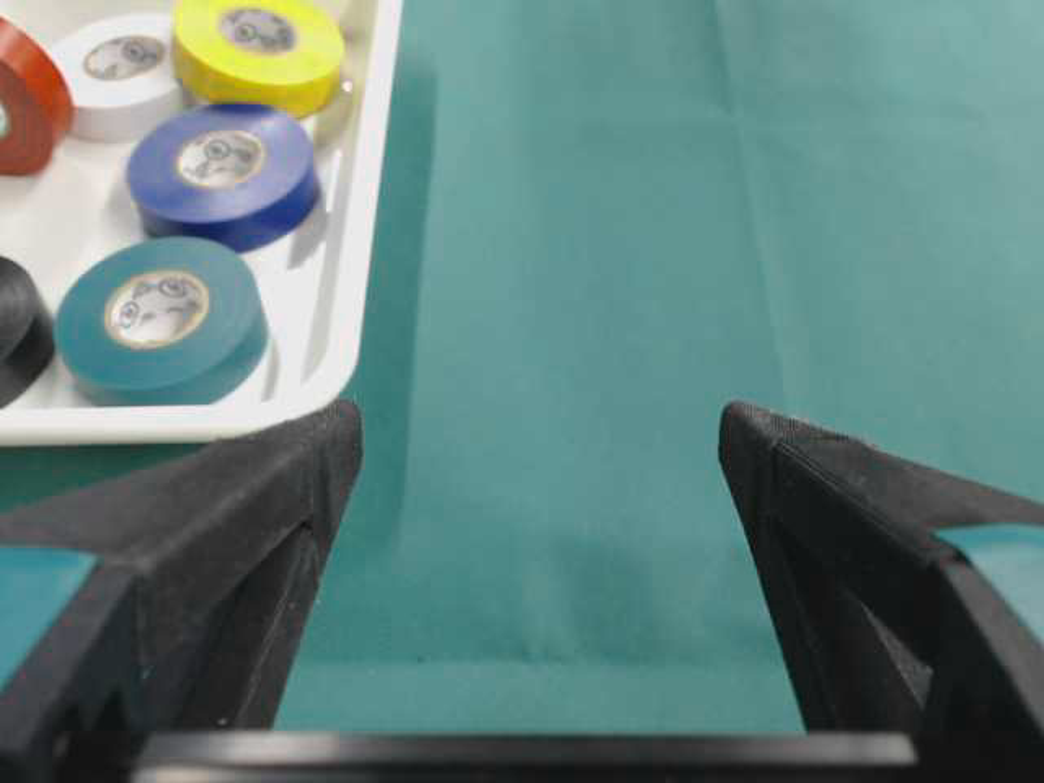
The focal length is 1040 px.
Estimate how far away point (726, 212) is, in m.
0.425
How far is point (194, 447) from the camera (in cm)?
35.5
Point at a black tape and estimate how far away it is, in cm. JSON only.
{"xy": [26, 343], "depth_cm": 37.2}
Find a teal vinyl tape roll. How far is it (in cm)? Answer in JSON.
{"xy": [160, 327], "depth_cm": 39.6}
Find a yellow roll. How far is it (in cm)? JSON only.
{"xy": [273, 53], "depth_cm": 45.5}
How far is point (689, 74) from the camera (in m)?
0.484
